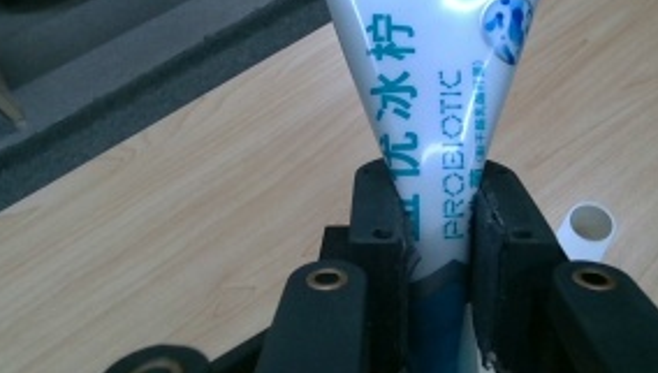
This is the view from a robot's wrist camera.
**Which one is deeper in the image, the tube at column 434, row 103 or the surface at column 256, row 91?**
surface at column 256, row 91

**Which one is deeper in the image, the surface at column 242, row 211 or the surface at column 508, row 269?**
surface at column 242, row 211

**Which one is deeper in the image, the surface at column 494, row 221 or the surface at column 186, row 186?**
surface at column 186, row 186

